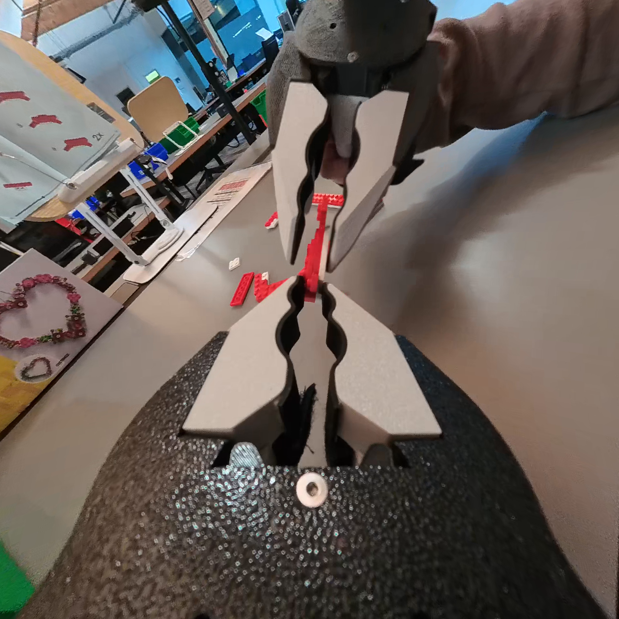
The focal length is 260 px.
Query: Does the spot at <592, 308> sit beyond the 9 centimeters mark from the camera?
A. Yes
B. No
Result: A
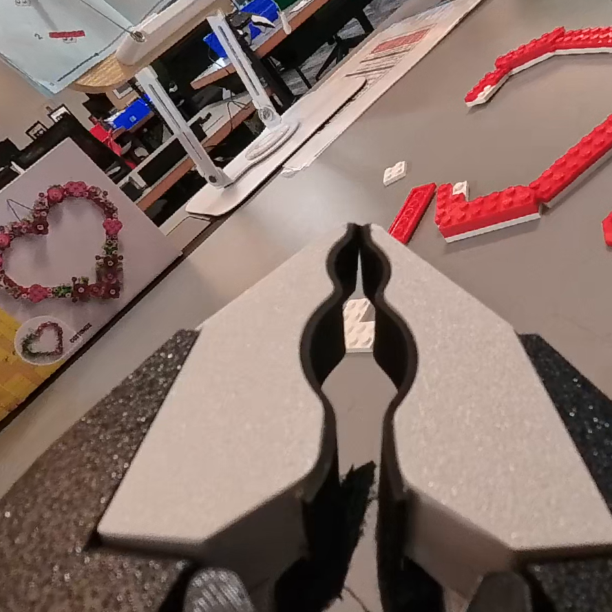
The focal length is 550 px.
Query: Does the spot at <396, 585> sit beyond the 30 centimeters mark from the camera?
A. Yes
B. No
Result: B
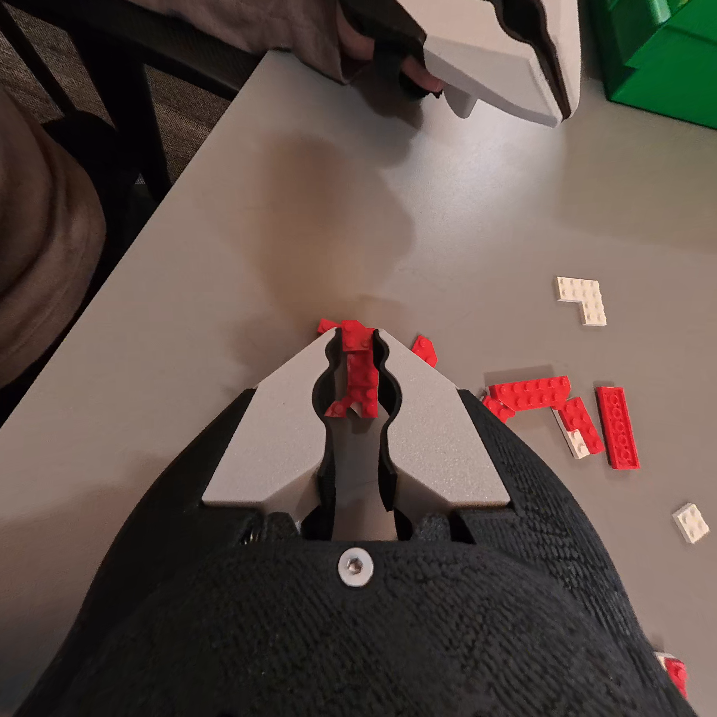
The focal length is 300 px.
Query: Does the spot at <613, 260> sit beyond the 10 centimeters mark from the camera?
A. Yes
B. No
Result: A
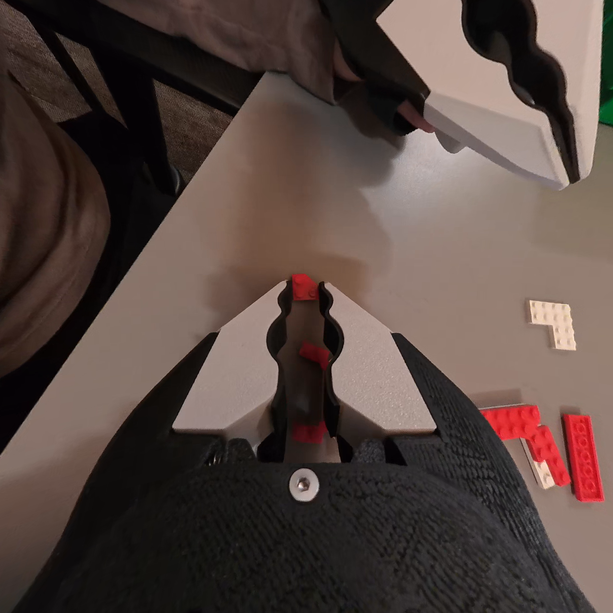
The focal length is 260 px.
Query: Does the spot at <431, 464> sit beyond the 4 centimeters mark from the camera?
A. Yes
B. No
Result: A
